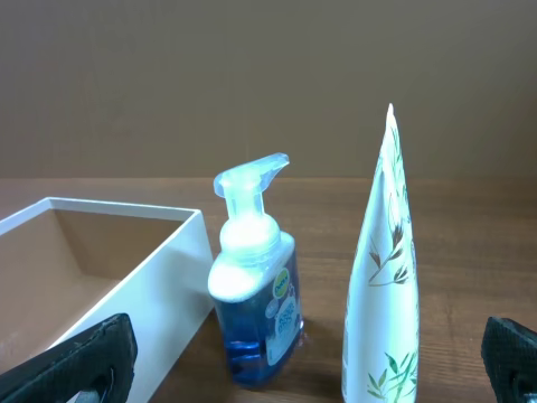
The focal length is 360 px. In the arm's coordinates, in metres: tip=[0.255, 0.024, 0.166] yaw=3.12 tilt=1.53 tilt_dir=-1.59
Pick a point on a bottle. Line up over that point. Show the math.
Bottle: pixel (253, 281)
Spot straight below the gripper: below the picture
Error right in the picture: about -0.049 m
Error up in the picture: about 0.123 m
Picture right, in the arm's axes = (cos(yaw), sin(yaw)) = (cos(3.12), sin(3.12)) = (-1.000, 0.022)
Picture up, in the arm's axes = (-sin(yaw), cos(yaw)) = (-0.022, -1.000)
Move = error right * picture right + error up * picture up = -0.049 * (-1.000, 0.022) + 0.123 * (-0.022, -1.000) = (0.046, -0.124) m
Goal = tip + move = (0.255, 0.024) + (0.046, -0.124) = (0.301, -0.100) m
Length of the move = sqrt(0.046^2 + (-0.124)^2) = 0.132 m
Lined up already (within 0.02 m)? 0.132 >= 0.02, so no
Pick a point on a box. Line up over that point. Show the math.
Box: pixel (79, 261)
Spot straight below the gripper: below the picture
Error right in the picture: about -0.279 m
Error up in the picture: about 0.258 m
Picture right, in the arm's axes = (cos(yaw), sin(yaw)) = (cos(3.12), sin(3.12)) = (-1.000, 0.022)
Picture up, in the arm's axes = (-sin(yaw), cos(yaw)) = (-0.022, -1.000)
Move = error right * picture right + error up * picture up = -0.279 * (-1.000, 0.022) + 0.258 * (-0.022, -1.000) = (0.273, -0.264) m
Goal = tip + move = (0.255, 0.024) + (0.273, -0.264) = (0.528, -0.240) m
Length of the move = sqrt(0.273^2 + (-0.264)^2) = 0.380 m
Lined up already (within 0.02 m)? 0.380 >= 0.02, so no
